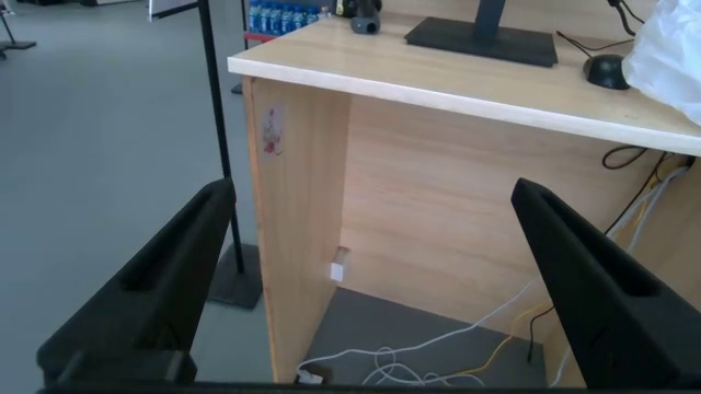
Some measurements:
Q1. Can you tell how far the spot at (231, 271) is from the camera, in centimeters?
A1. 132.9 centimeters

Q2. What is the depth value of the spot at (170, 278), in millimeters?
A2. 83 millimeters

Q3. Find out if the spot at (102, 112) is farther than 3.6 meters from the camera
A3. No

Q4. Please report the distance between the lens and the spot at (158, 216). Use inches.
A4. 61.4 inches

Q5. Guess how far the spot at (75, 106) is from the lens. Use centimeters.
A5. 219.9 centimeters

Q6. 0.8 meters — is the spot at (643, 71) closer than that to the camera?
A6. Yes

